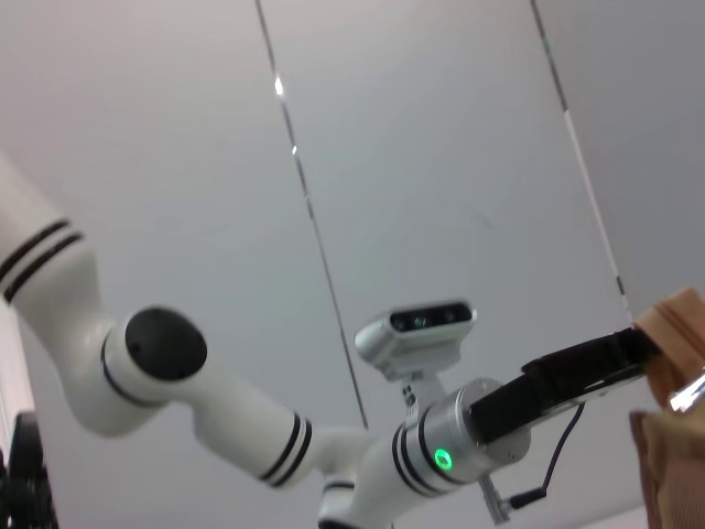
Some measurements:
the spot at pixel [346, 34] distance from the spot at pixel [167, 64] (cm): 25.6
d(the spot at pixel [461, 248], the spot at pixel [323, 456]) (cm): 46.2
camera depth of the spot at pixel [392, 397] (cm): 89.6
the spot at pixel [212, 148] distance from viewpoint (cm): 92.5
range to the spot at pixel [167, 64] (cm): 93.7
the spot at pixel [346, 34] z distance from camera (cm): 97.3
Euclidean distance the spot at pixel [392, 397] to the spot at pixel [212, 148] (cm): 42.2
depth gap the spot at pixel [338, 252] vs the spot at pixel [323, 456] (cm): 36.9
